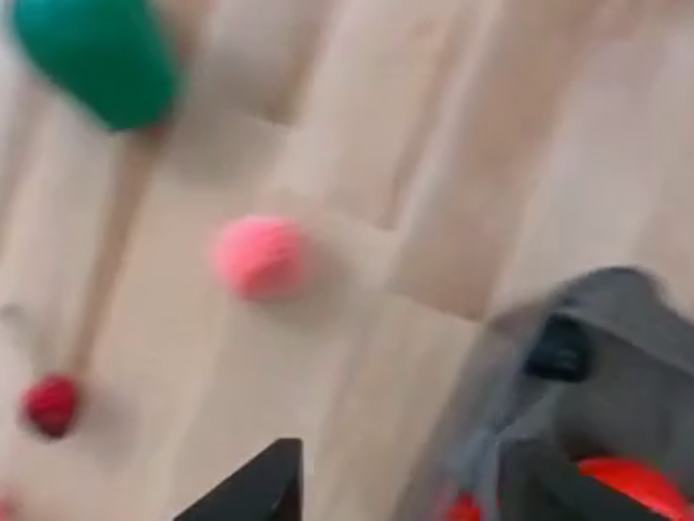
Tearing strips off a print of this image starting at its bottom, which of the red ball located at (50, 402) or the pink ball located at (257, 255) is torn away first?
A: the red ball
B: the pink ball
A
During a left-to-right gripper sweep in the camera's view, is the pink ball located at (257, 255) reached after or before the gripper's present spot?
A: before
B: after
A
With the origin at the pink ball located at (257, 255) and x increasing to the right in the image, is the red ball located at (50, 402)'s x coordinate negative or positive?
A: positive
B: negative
B
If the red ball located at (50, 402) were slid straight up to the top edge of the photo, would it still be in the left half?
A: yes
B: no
A
